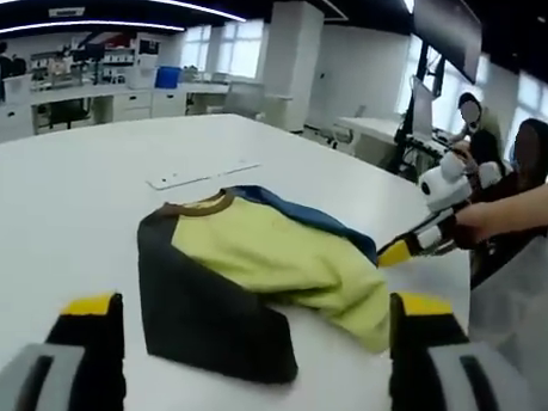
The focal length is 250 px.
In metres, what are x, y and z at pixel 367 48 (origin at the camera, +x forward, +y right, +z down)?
(4.323, 2.051, -3.263)

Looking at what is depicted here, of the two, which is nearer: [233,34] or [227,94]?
[227,94]

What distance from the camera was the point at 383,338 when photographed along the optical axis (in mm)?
219

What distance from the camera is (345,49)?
15.005 ft

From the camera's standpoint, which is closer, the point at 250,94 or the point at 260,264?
the point at 260,264

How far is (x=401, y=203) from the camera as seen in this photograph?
63.0 centimetres

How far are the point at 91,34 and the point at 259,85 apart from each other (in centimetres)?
544.2

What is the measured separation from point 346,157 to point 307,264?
733 millimetres

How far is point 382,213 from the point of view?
55.4 cm

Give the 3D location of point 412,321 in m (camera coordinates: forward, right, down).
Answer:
(0.081, 0.055, 0.046)

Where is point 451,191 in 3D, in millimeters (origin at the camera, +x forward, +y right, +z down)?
(304, 263, -16)

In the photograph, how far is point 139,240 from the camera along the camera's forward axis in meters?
0.307

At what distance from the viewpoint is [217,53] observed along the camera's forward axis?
574.8 cm

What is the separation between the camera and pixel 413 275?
0.365m

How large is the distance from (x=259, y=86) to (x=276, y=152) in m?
2.227

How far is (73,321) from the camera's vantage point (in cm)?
6.5

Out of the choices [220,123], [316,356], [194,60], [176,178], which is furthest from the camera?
[194,60]

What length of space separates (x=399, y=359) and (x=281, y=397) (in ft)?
0.516

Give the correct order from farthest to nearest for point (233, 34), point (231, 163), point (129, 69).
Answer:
1. point (233, 34)
2. point (129, 69)
3. point (231, 163)

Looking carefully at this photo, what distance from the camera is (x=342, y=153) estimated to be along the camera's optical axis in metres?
0.968

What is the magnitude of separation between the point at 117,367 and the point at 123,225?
1.051ft

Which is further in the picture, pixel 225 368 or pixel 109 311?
pixel 225 368

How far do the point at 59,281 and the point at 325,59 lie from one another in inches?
232.63
